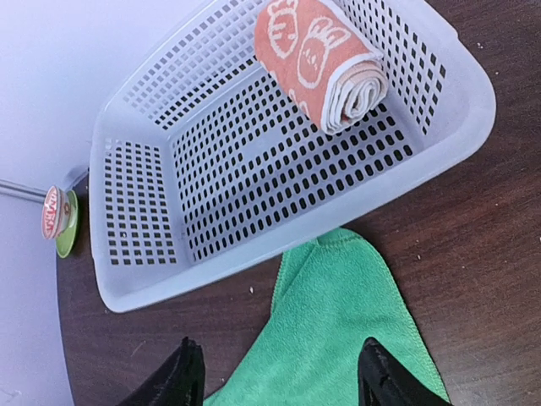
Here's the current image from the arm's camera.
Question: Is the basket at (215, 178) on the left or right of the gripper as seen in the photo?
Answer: left

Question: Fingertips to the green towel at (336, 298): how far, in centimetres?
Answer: 14.8 centimetres

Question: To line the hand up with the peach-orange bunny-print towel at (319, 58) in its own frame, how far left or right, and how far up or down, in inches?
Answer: right: 1.3 inches, up: 4.2 inches

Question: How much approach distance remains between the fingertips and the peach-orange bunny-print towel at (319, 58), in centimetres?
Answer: 17.2 centimetres

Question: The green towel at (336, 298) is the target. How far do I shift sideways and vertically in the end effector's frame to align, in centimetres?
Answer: right: 5.0 centimetres, down: 8.0 centimetres

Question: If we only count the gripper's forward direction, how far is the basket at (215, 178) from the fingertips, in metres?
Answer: 0.238 metres

